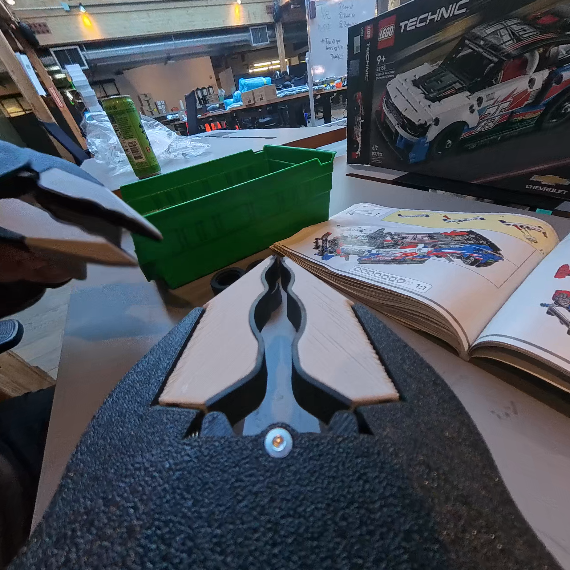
[request] In terms of distance from the camera, by what margin does the spot at pixel [21, 110] exceed the open instruction book at [417, 260]?
[reply] 4.115m.
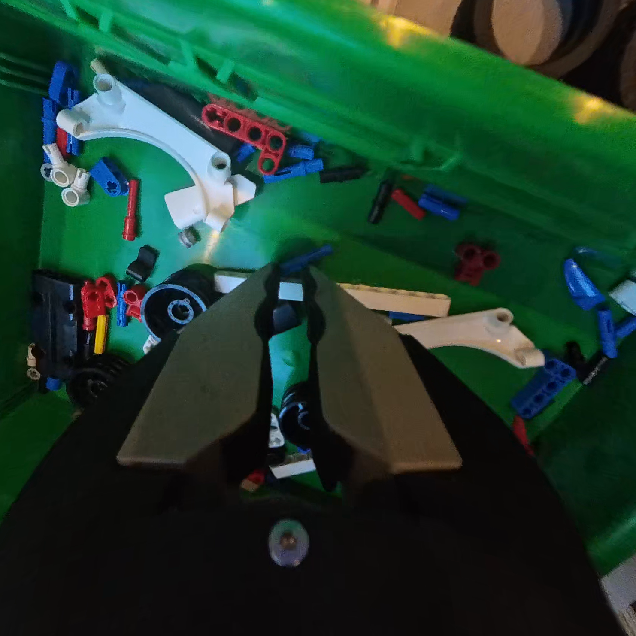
[request] In terms of distance from the camera, by what margin does the black wheel hub at [175, 306] exceed the white curved panel at [148, 130]?
[reply] 0.022m.
